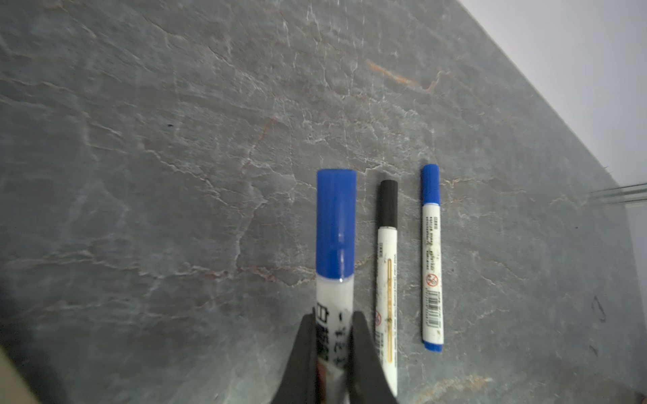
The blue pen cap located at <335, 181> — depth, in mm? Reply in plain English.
The distance from the camera to the blue pen cap located at <335, 181> is 73 millimetres.
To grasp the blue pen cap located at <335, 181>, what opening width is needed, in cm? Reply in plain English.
The breadth of the blue pen cap located at <335, 181> is about 1.3 centimetres.
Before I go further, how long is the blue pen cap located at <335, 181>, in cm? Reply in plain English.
The estimated length of the blue pen cap located at <335, 181> is 3.4 centimetres.
